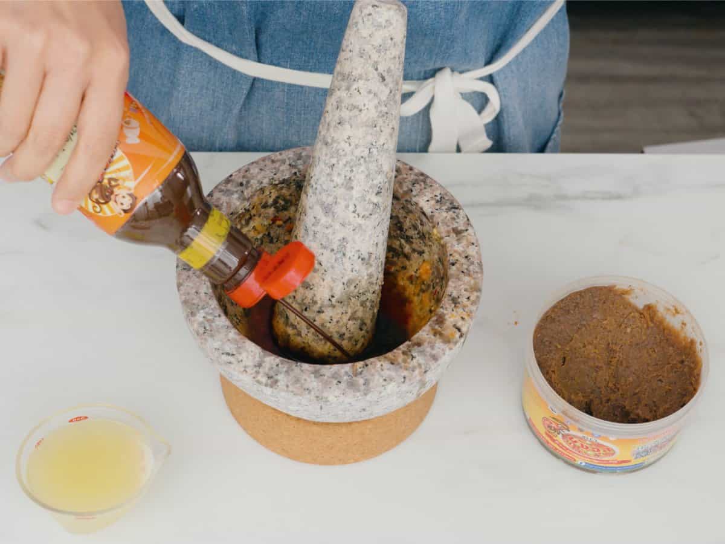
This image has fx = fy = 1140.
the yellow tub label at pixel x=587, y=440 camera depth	24.1 in.
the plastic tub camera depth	23.7 in.
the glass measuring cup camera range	25.0 in.
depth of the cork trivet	24.2 in.
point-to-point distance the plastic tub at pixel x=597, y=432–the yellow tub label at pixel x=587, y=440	0.5 in.
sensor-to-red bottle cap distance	22.3 in.
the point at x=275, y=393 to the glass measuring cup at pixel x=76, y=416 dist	5.7 in.
